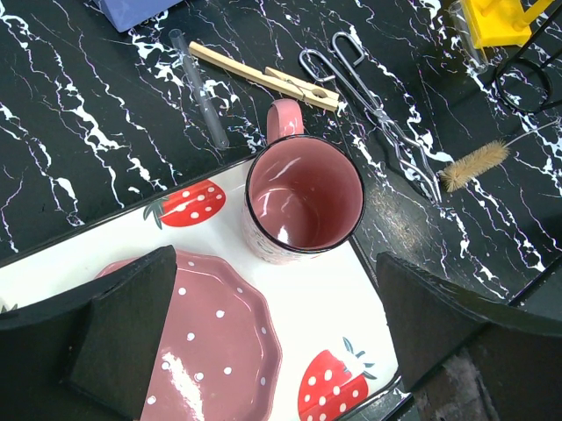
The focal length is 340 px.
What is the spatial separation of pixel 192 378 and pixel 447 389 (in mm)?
266

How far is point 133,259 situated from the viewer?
0.312 metres

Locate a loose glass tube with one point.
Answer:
(199, 88)

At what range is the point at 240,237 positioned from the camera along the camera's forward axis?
344 millimetres

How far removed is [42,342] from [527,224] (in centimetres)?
47.3

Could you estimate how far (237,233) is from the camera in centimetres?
34.4

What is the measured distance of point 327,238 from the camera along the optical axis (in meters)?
0.296

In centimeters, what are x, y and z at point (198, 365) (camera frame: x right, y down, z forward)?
(-7.5, 13.6, 30.5)

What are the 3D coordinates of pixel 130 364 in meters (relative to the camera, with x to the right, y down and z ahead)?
(-0.046, 0.046, 0.102)

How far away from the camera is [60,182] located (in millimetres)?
336

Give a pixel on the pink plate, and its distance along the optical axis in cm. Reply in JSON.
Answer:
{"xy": [219, 351], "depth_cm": 31.0}

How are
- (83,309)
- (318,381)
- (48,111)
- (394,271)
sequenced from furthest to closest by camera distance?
(48,111) → (318,381) → (394,271) → (83,309)

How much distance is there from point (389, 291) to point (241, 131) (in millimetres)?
283

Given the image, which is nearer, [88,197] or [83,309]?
[83,309]

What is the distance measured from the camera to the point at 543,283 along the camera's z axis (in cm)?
38.3

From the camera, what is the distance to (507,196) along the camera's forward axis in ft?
1.322

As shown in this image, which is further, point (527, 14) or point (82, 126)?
point (527, 14)

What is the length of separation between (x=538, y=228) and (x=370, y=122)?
236 mm

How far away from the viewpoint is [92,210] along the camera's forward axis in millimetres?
334
